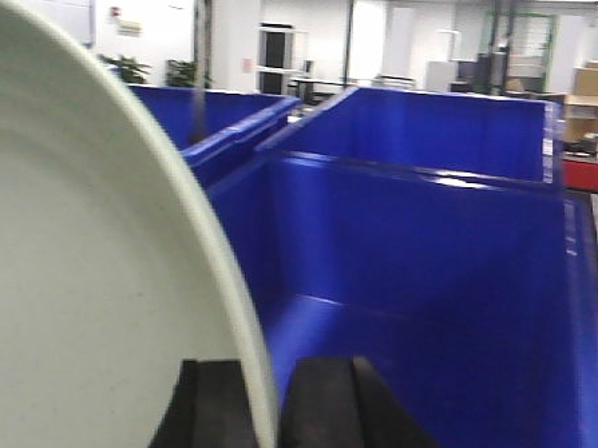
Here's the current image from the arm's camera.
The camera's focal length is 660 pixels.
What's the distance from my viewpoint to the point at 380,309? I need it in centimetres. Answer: 78.0
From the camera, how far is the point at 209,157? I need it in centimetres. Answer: 71.0
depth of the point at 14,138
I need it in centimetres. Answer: 16.4
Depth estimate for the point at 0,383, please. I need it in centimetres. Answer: 17.3
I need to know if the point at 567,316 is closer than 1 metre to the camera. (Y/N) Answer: Y.
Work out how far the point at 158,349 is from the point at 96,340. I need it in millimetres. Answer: 19
